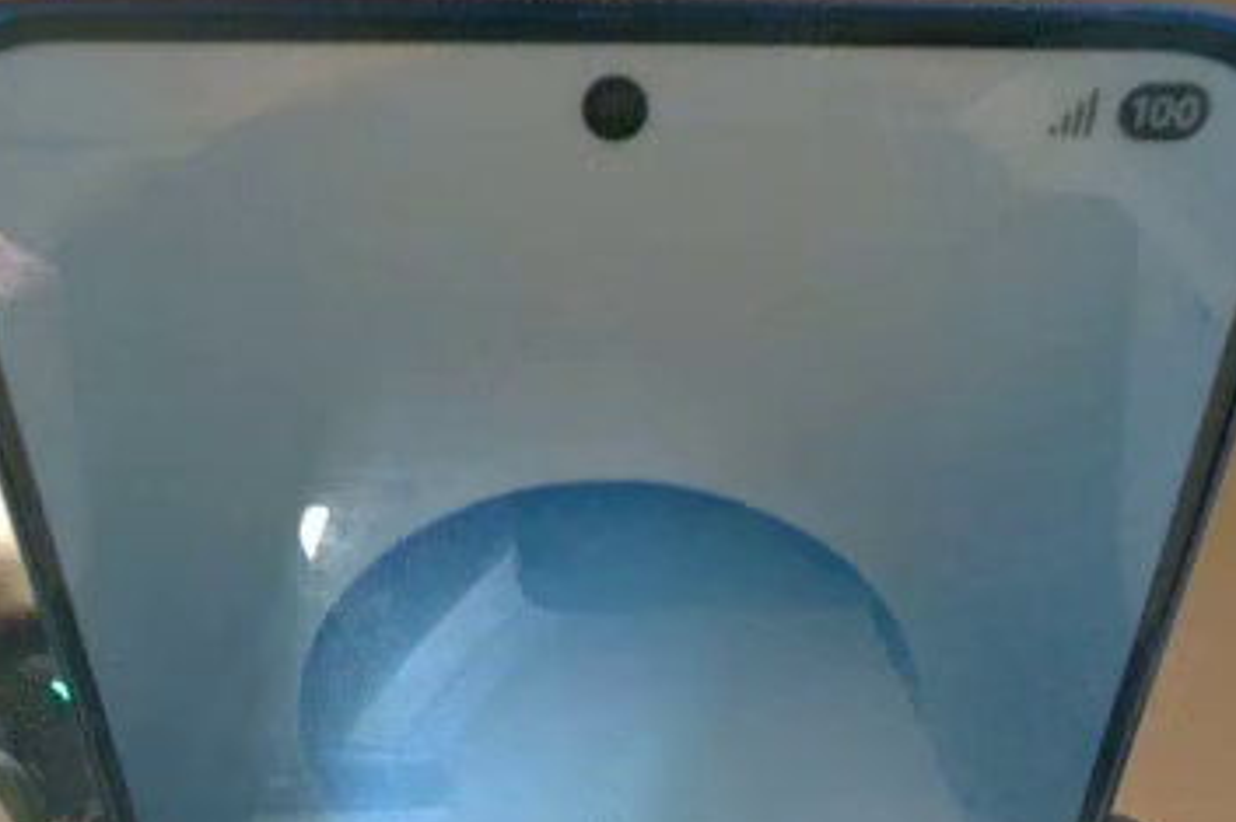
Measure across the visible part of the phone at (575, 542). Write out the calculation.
Actual span: about 7.6 cm
Edge pixels: (22, 542), (1192, 542)
Span in pixels = 1192 - 22 = 1170 px
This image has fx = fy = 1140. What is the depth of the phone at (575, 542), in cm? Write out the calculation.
Distance from the camera = focal length * actual span / span in pixels = 1140 * 7.6 / 1170 = 7.4 cm
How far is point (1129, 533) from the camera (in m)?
0.07
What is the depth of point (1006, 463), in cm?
7.1
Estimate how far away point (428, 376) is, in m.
0.07
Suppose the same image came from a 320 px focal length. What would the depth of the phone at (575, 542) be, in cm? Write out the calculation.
Distance from the camera = focal length * actual span / span in pixels = 320 * 7.6 / 1170 = 2.1 cm
